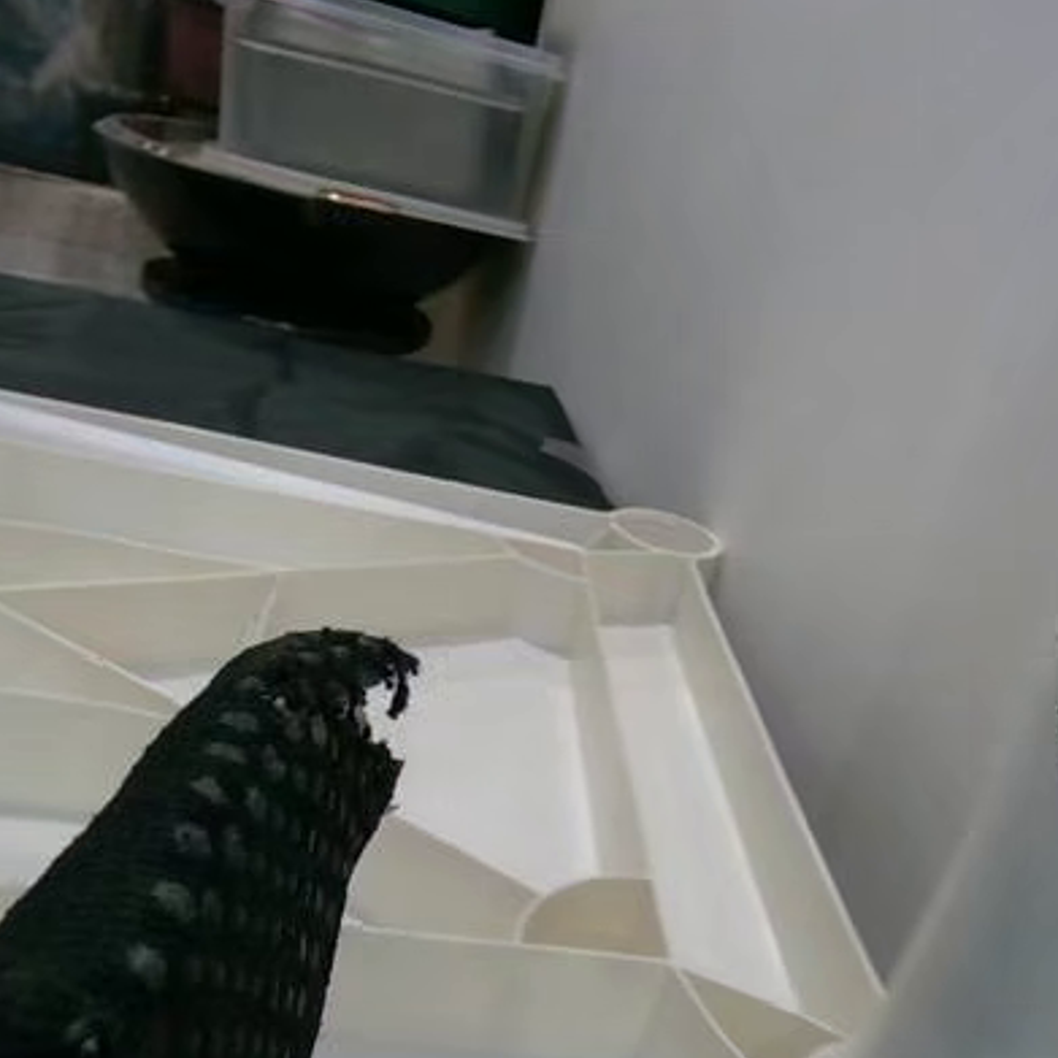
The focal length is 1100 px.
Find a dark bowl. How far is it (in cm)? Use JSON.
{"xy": [247, 223], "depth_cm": 89.8}
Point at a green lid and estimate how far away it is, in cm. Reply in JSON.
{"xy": [510, 6], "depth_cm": 88.7}
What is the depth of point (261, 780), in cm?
7.4
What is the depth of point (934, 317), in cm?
38.9
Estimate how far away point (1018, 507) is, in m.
0.34
